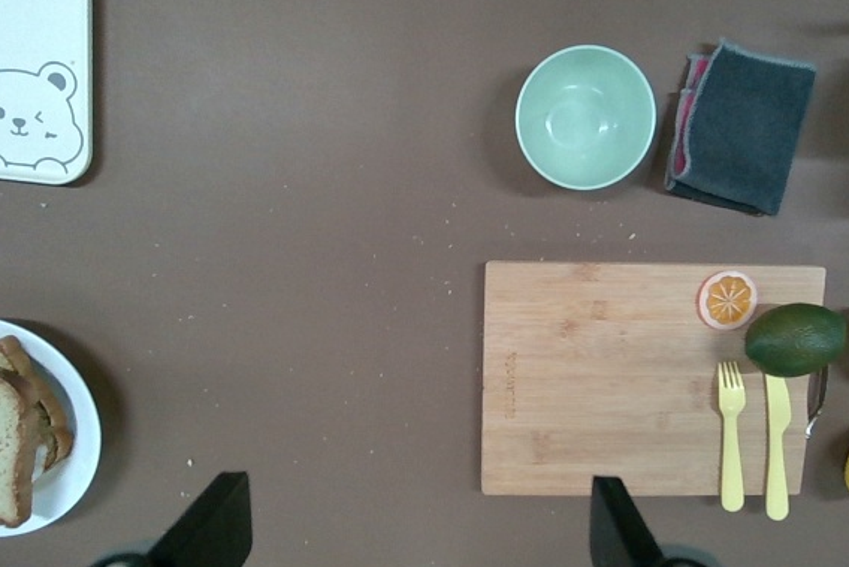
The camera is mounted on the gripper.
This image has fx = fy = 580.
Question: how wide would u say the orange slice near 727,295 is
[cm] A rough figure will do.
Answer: 6 centimetres

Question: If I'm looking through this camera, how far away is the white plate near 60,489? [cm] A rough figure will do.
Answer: 57 centimetres

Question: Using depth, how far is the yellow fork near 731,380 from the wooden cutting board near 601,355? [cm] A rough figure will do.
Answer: 13 centimetres

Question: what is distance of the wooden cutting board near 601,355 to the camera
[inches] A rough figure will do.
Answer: 22 inches

